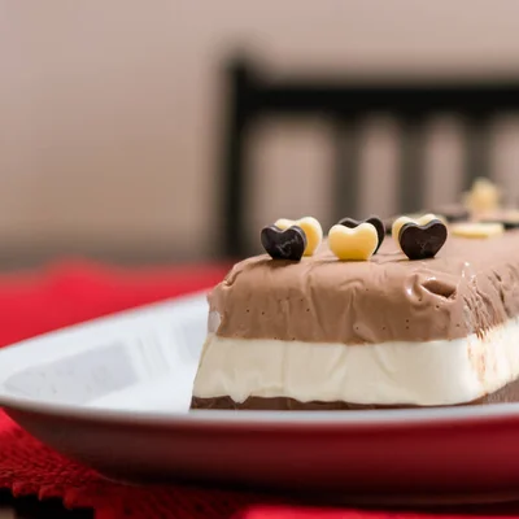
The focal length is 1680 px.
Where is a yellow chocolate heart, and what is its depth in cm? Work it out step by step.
Position in the image: (353, 241)
Endpoints: (328, 241), (378, 241)
Apparent span = 378 − 328 = 50 px
True span ≈ 1.7 cm
Depth = focal length × true span ÷ apparent span = 1680 × 1.7 ÷ 50 = 57.1 cm
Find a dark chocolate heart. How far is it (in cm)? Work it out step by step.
Position in the image: (371, 222)
Endpoints: (341, 218), (386, 232)
Apparent span = √((386 − 341)² + (232 − 218)²) = 47 px
True span ≈ 1.7 cm
Depth = focal length × true span ÷ apparent span = 1680 × 1.7 ÷ 47 = 60.8 cm
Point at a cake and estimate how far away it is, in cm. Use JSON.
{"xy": [424, 314], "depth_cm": 56.9}
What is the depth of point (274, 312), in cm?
58.6
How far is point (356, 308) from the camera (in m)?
0.574
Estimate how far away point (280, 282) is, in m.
0.584
